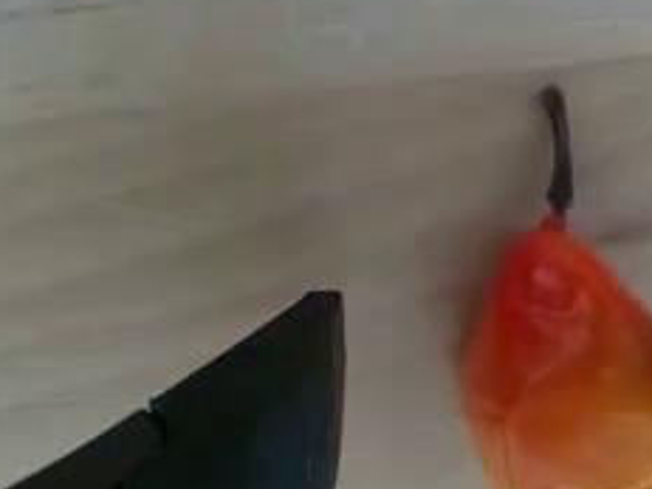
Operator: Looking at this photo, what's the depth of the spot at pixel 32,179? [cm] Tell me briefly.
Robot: Somewhere near 11.4 cm.
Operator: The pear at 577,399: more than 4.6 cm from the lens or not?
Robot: Yes.
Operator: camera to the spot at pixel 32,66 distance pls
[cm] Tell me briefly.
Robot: The depth is 10.8 cm.
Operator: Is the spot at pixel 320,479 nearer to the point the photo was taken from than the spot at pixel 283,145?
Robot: Yes.
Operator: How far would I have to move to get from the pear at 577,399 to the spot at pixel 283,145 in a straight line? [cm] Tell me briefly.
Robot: Roughly 4.8 cm in a straight line.
